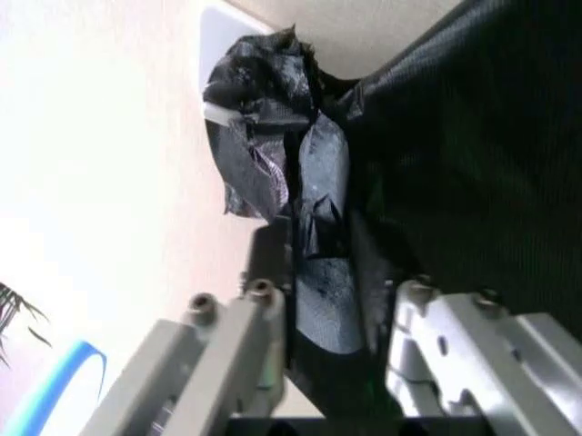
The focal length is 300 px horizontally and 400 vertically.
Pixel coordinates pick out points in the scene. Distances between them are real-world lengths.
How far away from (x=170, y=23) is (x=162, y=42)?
0.01m

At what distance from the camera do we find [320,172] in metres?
0.14

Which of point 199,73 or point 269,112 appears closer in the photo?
point 269,112

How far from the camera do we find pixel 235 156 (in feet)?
0.50

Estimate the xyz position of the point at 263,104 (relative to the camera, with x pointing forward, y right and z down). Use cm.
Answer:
(14.4, -1.1, -4.2)

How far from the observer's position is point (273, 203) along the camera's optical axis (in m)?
0.15

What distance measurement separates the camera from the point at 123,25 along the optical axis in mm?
207

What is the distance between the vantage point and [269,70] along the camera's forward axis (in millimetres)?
145

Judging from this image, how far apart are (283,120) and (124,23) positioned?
0.15 meters

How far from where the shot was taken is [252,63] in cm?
14.5

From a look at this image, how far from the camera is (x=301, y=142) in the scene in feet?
0.46

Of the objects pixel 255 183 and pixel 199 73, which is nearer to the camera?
pixel 255 183

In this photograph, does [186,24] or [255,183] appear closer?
[255,183]

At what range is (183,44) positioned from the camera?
19.7cm

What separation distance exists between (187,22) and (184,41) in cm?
1.0

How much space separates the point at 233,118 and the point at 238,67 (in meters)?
0.02

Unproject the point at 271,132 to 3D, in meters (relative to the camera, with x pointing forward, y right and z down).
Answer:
(0.143, -0.007, -0.031)

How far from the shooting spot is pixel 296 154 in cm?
14.2

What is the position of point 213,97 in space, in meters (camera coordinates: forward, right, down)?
(0.147, -0.036, -0.045)

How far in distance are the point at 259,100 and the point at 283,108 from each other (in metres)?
0.01

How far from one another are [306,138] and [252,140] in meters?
0.03
